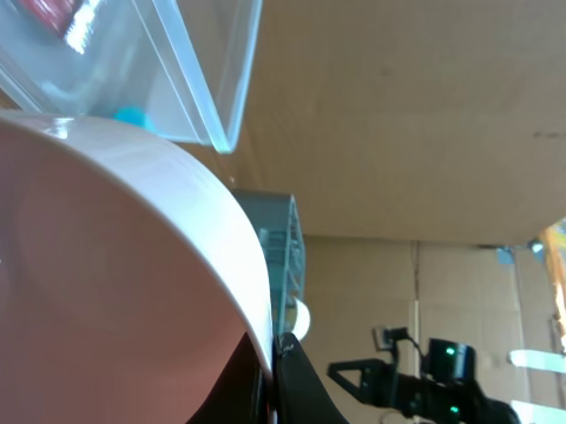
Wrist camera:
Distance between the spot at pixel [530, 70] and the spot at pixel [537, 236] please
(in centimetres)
Close to 78.3 centimetres.

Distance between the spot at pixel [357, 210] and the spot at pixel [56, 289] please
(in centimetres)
Close to 101.2 centimetres.

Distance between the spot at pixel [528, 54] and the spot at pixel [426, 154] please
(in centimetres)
Close to 28.2 centimetres.

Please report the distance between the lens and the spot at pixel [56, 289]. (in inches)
The camera is 4.9 inches from the spot at pixel [56, 289].

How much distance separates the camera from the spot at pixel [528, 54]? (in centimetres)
About 54.5 centimetres.

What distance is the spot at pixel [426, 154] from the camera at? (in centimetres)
Somewhere near 80.3 centimetres.

